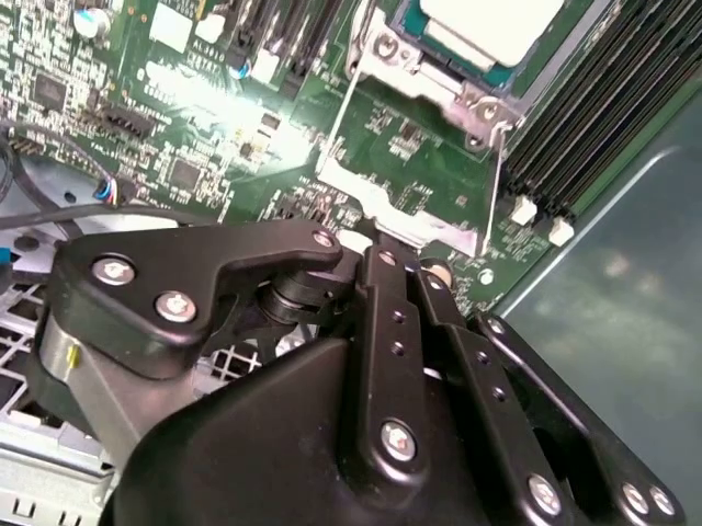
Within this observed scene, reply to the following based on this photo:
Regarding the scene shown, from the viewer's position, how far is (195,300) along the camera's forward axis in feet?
0.24

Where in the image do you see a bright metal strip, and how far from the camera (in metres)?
(378, 206), 0.193 metres

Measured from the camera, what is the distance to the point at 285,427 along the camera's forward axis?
0.06 metres

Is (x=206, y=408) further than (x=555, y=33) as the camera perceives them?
No

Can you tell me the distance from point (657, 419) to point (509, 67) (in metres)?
0.18

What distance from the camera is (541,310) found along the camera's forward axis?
0.20 metres

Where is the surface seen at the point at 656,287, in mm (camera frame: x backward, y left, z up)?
(-161, -115, -10)

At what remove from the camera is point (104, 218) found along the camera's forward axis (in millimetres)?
216

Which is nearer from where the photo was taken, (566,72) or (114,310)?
(114,310)

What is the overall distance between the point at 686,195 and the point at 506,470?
14.3 cm

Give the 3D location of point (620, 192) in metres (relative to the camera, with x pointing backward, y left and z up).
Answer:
(-0.183, -0.115, 0.029)

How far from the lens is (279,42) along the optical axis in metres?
0.15

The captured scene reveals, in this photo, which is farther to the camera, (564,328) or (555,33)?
(564,328)

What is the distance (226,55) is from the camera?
0.15 metres

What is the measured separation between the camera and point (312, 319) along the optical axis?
0.11m

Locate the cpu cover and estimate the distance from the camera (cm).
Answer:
[422,69], 15.9 cm

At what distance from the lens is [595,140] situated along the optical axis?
173mm

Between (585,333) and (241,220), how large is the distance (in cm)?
15.7

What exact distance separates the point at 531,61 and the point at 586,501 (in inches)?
5.70
